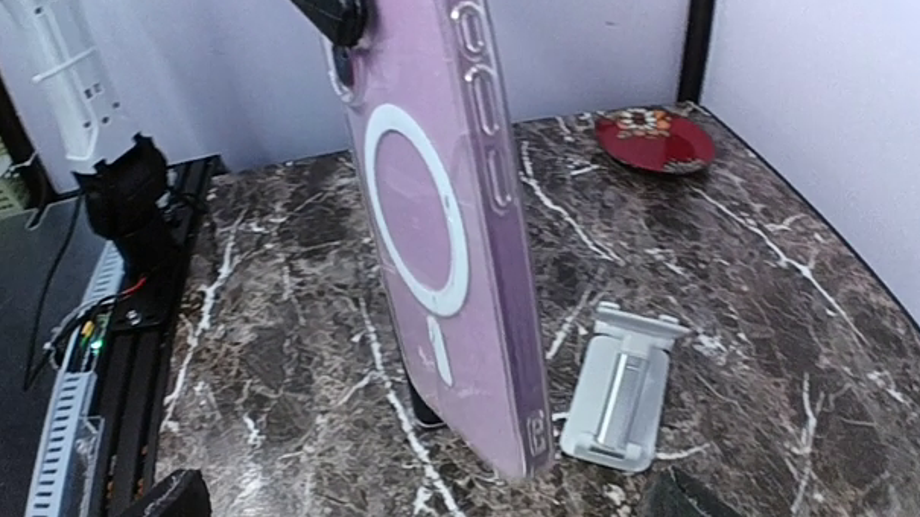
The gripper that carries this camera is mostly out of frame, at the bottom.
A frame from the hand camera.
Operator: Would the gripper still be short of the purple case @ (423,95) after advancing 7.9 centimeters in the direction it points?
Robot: No
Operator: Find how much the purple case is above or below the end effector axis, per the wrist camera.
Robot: 6.9 centimeters up
